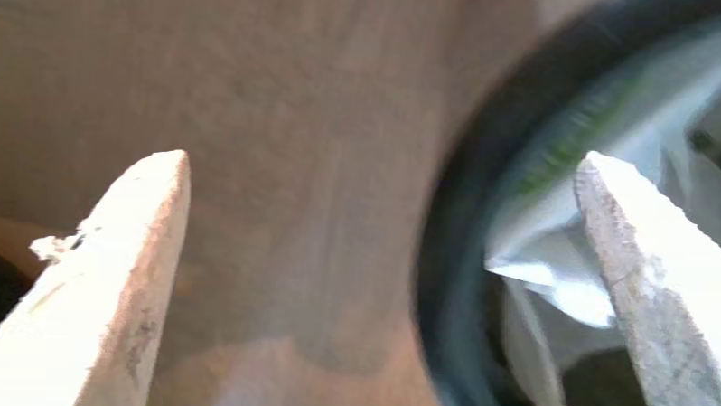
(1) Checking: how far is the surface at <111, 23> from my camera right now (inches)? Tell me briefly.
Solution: About 21.1in.
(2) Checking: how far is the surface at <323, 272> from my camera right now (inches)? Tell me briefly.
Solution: About 23.5in.
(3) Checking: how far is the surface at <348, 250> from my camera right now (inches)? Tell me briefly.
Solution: About 23.0in.
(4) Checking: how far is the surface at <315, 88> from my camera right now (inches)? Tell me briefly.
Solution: About 20.8in.
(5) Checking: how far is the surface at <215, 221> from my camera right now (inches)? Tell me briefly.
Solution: About 23.5in.
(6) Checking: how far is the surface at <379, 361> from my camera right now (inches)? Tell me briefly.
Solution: About 24.6in.
